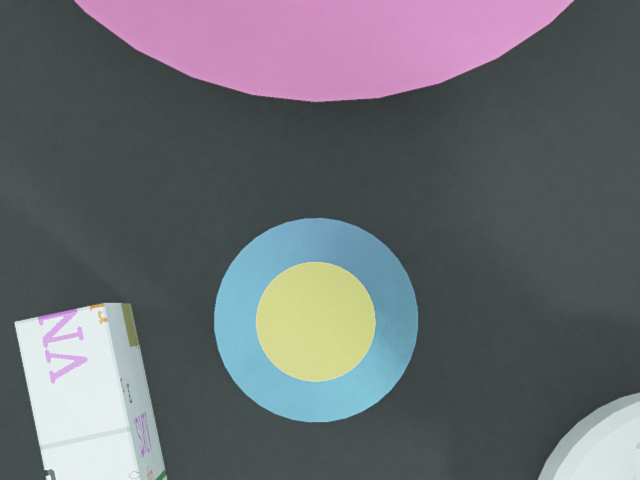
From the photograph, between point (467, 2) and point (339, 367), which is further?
point (467, 2)

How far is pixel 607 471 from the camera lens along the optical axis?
51.8cm

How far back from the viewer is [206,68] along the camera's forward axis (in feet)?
1.75

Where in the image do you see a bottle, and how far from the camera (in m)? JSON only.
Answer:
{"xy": [316, 320], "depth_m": 0.410}

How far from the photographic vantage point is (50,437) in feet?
1.59

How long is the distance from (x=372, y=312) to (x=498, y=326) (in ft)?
0.50

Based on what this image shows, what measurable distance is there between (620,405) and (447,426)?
0.06m

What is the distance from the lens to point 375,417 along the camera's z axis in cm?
55.3

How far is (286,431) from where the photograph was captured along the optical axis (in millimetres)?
553

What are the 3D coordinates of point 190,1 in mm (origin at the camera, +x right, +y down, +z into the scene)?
(-43, -79, 544)

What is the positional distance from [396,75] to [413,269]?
0.07 meters

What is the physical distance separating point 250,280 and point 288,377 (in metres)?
0.03

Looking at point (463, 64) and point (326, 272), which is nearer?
point (326, 272)

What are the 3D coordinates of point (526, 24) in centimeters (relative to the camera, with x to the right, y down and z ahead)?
(6.8, -7.1, 53.4)

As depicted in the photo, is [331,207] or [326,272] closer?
[326,272]

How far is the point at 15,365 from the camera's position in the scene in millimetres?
554

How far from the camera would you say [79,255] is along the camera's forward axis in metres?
0.56

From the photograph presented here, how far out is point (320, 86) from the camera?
53.4cm
